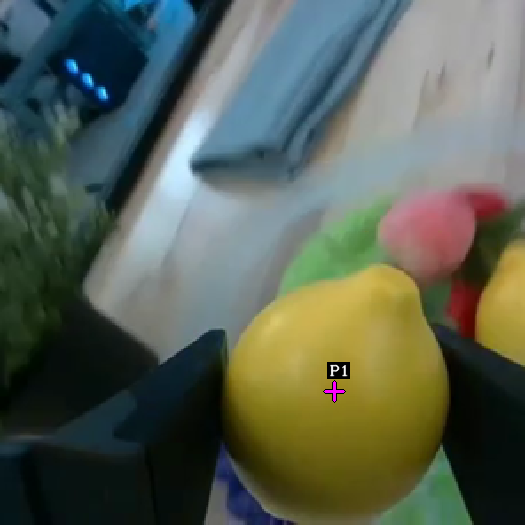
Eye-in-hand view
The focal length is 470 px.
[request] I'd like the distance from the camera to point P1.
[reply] 77 mm
